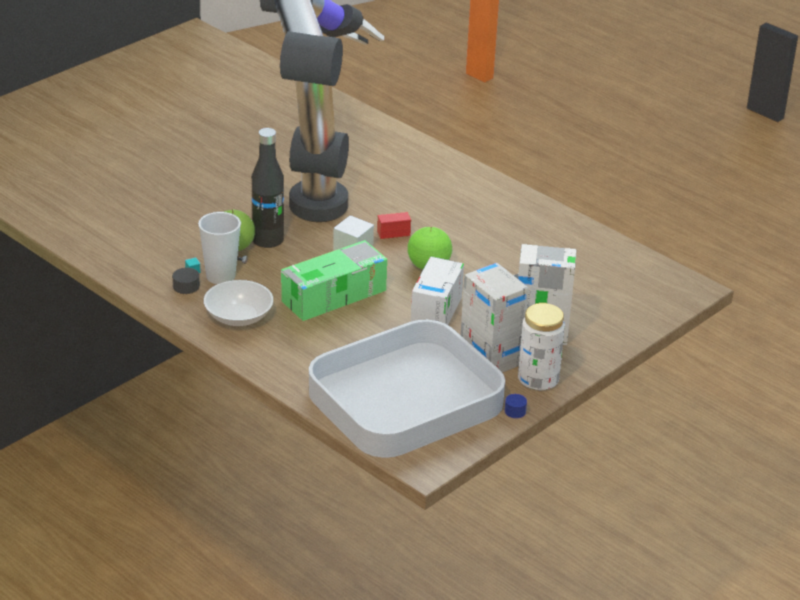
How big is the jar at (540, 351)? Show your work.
Physical size ~ 14.8 cm
Endpoints: (537, 389), (545, 304)
Size in the image = sqrt((545 - 537)**2 + (389 - 304)**2) = 85 px
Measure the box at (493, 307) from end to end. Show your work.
Physical size ~ 16.6 cm
Endpoints: (490, 361), (497, 263)
Size in the image = sqrt((497 - 490)**2 + (361 - 263)**2) = 98 px
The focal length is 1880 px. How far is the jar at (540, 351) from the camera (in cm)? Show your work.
Depth = focal length * physical size / size in the image = 1880 * 14.8 / 85 = 327.3 cm
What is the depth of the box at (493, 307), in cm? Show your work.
Depth = focal length * physical size / size in the image = 1880 * 16.6 / 98 = 318.4 cm
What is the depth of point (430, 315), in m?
3.300
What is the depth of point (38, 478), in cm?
432.7
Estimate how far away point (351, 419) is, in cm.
303.3
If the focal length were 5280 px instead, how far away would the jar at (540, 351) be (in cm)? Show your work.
Depth = focal length * physical size / size in the image = 5280 * 14.8 / 85 = 919.3 cm
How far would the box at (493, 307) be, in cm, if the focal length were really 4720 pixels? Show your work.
Depth = focal length * physical size / size in the image = 4720 * 16.6 / 98 = 799.5 cm
